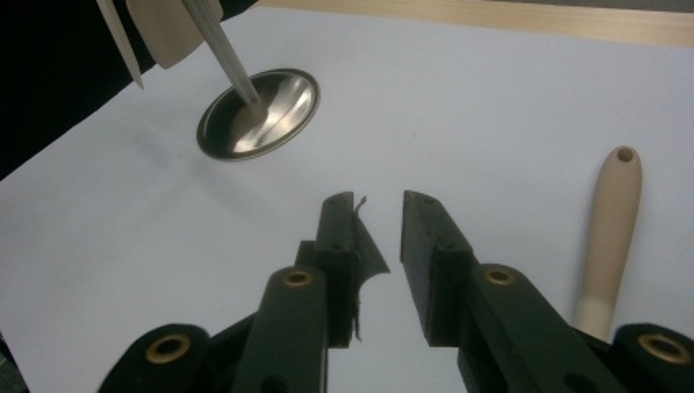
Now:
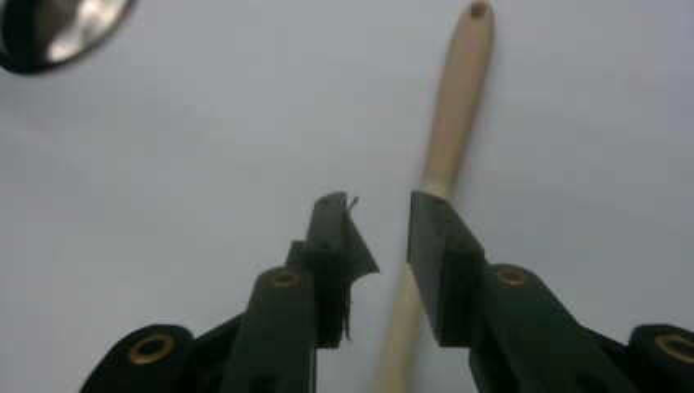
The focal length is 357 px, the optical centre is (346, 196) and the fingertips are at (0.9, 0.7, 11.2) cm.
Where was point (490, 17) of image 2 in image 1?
[637, 162]
